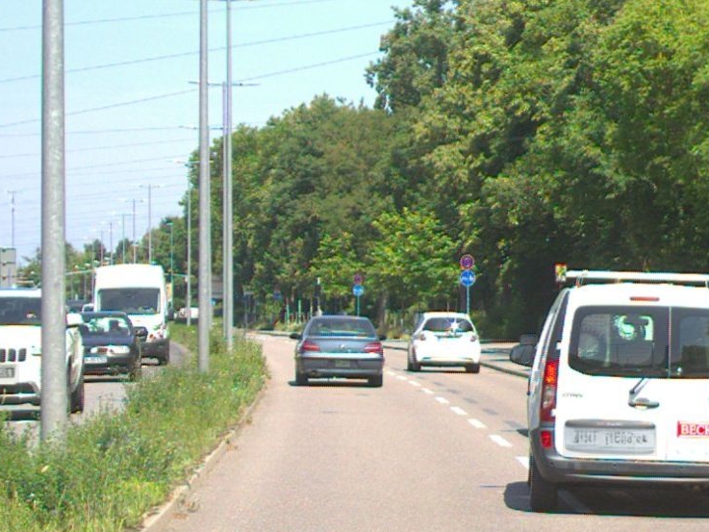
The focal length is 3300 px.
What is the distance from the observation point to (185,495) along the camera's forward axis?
23026 millimetres

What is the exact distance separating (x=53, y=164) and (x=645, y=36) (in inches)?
2208

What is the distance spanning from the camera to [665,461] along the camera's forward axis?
24.1 m

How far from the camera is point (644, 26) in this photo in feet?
252

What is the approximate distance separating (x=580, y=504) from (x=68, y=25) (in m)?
5.74

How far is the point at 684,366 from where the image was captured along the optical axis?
951 inches

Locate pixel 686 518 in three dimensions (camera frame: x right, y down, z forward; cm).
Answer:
(242, 183, 2395)

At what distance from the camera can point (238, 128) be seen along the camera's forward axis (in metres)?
49.6

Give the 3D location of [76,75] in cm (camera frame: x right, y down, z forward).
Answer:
(-182, -123, 2166)

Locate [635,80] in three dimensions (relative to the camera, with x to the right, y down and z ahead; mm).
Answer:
(6456, -4244, 75718)

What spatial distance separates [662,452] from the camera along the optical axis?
79.2ft

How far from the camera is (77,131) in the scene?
21.6m

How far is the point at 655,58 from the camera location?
248ft

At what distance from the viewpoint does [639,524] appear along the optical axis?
23.2 metres
